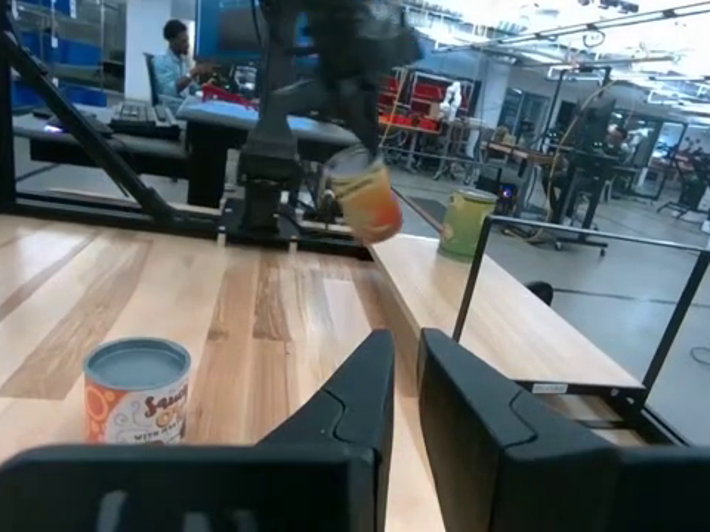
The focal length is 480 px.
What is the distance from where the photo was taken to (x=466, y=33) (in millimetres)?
4450

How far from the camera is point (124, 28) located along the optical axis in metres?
3.687

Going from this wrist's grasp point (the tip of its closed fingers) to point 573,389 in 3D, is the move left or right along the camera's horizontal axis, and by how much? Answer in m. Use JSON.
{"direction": "right", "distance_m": 0.192}

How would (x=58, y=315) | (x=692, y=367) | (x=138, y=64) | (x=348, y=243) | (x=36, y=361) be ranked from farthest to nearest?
(x=138, y=64)
(x=692, y=367)
(x=348, y=243)
(x=58, y=315)
(x=36, y=361)

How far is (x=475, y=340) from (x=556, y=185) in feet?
15.129

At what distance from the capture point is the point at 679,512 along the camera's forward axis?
3.4 centimetres

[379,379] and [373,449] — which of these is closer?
[373,449]

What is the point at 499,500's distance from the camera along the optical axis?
0.062 m

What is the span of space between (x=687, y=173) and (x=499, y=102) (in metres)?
1.930

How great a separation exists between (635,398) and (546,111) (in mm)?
4645

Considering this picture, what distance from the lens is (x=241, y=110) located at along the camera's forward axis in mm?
1142

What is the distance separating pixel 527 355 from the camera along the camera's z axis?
0.465 meters

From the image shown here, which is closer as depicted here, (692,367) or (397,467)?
(397,467)

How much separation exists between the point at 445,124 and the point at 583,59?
1457 mm

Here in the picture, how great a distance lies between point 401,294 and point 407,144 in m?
4.302

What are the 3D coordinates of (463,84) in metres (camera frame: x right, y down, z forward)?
(1.049, -1.744, 4.550)

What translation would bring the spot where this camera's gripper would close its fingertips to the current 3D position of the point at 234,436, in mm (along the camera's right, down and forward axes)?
(-103, 110, 249)

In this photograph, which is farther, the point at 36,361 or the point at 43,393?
the point at 36,361

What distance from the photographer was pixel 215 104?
1.191m

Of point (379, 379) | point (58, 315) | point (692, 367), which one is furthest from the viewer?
point (692, 367)

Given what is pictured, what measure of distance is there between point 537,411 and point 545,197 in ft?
16.384

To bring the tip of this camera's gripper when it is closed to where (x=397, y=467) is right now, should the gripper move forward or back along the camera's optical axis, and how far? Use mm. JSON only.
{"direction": "forward", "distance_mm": 246}

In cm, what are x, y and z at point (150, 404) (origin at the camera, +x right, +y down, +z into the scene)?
(-13.3, 9.0, 30.9)

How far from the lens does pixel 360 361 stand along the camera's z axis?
0.086 m

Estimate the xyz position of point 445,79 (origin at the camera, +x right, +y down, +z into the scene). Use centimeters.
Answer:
(87.2, -178.9, 452.4)

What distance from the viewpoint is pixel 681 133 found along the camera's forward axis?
14.541 feet

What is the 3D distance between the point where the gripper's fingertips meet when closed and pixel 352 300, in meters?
0.527
